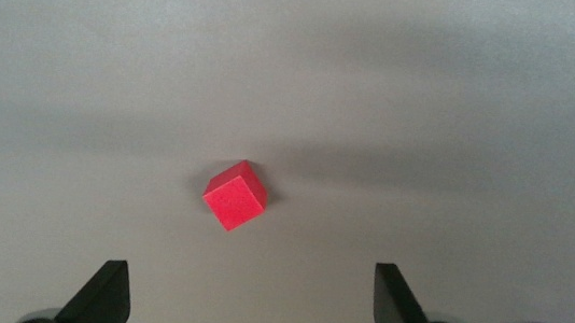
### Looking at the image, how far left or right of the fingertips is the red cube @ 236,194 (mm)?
left by 21

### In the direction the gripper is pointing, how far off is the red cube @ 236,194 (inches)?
5.5

